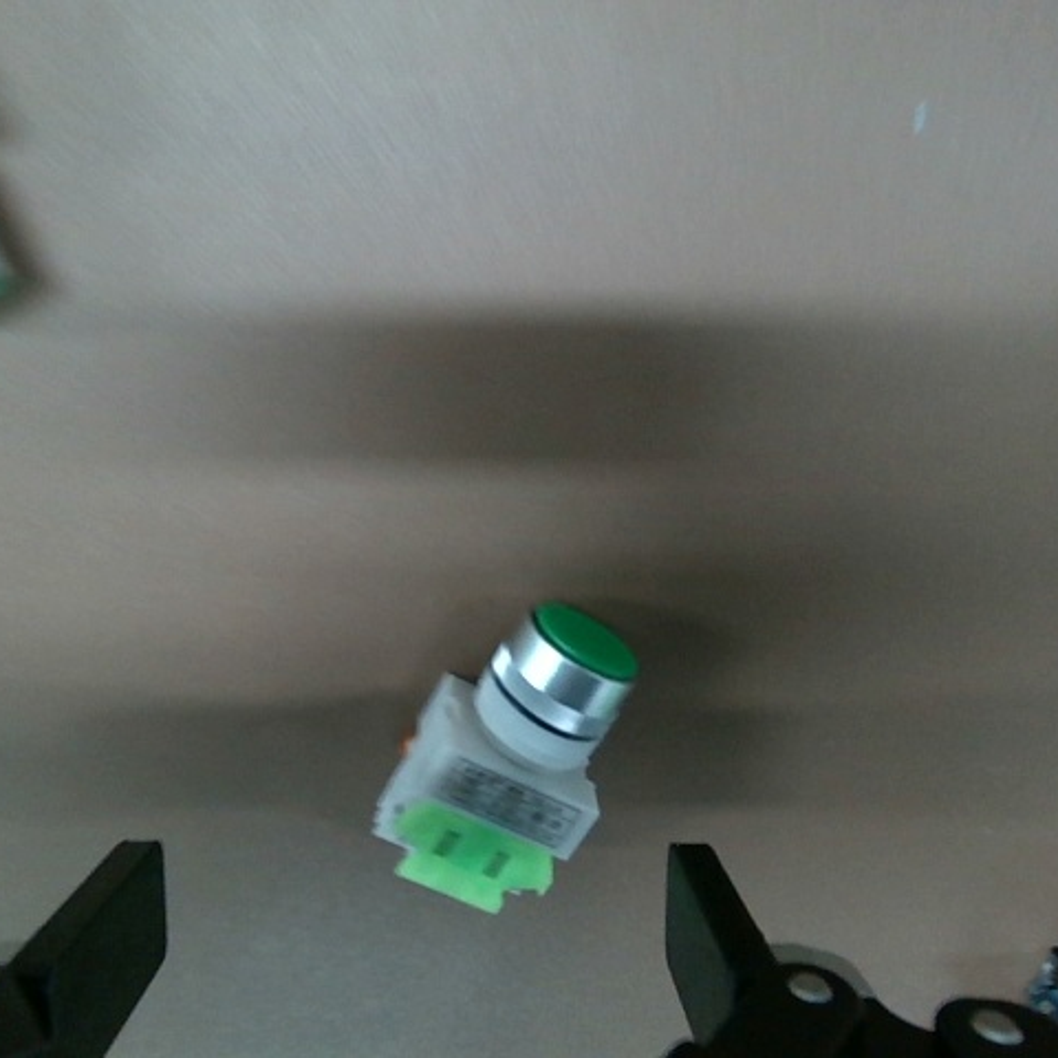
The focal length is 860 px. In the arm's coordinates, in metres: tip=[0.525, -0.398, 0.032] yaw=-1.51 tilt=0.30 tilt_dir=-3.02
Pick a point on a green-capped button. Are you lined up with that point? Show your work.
Green-capped button: at (510, 746)
Where the gripper would land: (421, 804)
Error right in the picture ≈ 0.020 m
Error up in the picture ≈ 0.011 m
Picture right, in the arm's axes = (cos(yaw), sin(yaw)) = (cos(-1.51), sin(-1.51)) = (0.061, -0.998)
Picture up, in the arm's axes = (-sin(yaw), cos(yaw)) = (0.998, 0.061)
Move = error right × picture right + error up × picture up = 0.020 × (0.061, -0.998) + 0.011 × (0.998, 0.061) = (0.012, -0.019) m
Goal = tip + move = (0.525, -0.398) + (0.012, -0.019) = (0.537, -0.417) m
Distance to move = √(0.012² + (-0.019)²) = 0.022 m
Lined up (within 0.02 m)? 0.022 ≥ 0.02, so no
